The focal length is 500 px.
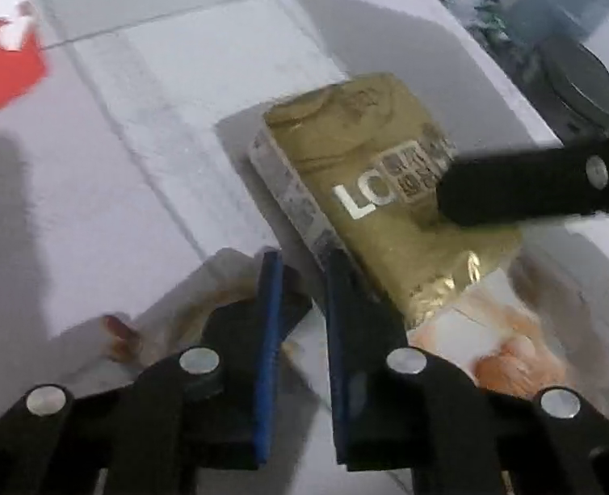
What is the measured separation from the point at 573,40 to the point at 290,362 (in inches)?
51.07

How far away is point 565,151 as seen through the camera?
0.330 ft

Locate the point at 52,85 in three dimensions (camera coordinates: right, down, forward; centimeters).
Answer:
(-7.9, -4.7, 13.5)

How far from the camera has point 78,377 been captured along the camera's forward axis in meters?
0.105

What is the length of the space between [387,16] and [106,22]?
139mm

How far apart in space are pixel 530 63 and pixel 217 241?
3.921 ft

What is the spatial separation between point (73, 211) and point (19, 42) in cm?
5.5

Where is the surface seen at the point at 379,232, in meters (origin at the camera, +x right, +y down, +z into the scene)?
(0.018, -0.004, 0.123)

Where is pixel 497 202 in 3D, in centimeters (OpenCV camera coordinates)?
(4.5, -0.9, 11.1)

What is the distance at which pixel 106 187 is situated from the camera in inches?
5.09

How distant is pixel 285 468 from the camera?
113 mm

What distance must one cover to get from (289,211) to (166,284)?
0.039 m

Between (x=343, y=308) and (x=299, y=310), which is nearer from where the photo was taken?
(x=343, y=308)

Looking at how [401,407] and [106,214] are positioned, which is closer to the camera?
[401,407]

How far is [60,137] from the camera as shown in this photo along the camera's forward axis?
0.425 feet

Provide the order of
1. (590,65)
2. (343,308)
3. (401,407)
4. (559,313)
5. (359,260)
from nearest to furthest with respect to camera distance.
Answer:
(401,407) < (343,308) < (359,260) < (559,313) < (590,65)

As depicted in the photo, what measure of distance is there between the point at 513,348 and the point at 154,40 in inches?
6.42

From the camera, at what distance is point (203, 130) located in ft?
0.497

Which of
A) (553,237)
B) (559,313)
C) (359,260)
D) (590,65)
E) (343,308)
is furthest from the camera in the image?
(590,65)

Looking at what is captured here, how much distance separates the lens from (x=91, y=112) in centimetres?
13.7

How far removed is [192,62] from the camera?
162 millimetres

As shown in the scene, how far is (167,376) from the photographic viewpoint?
79 mm

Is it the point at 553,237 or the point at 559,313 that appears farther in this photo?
the point at 553,237
